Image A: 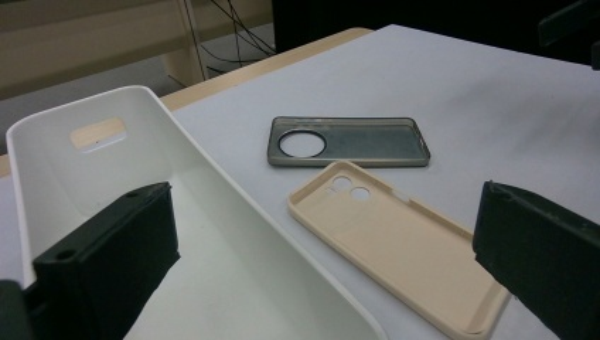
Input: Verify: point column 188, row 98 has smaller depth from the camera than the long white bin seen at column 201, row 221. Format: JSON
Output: {"answer": false}
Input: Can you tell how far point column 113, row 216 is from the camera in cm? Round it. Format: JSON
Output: {"answer_cm": 7}
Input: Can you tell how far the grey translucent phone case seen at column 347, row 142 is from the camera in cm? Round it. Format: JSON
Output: {"answer_cm": 34}
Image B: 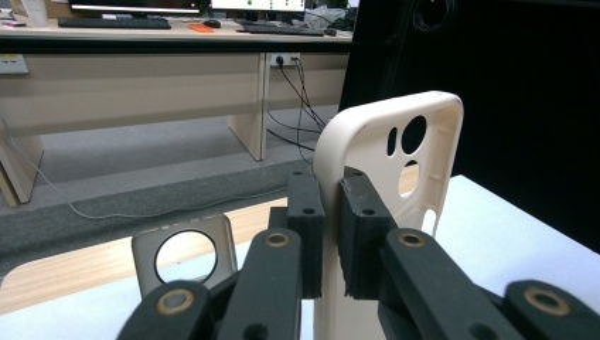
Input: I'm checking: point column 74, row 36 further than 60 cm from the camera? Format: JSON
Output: {"answer": true}
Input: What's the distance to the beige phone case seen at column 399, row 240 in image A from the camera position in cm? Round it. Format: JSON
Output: {"answer_cm": 24}
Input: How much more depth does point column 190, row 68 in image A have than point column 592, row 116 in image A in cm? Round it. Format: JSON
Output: {"answer_cm": 142}
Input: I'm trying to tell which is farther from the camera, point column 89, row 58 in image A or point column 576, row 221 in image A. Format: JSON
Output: {"answer": "point column 89, row 58 in image A"}
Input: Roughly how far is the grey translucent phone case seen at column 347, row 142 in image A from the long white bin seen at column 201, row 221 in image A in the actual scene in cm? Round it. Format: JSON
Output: {"answer_cm": 17}
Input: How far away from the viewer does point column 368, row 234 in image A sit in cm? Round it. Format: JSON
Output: {"answer_cm": 25}
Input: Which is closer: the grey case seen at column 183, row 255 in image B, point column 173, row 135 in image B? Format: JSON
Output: {"answer": "grey case seen at column 183, row 255 in image B"}
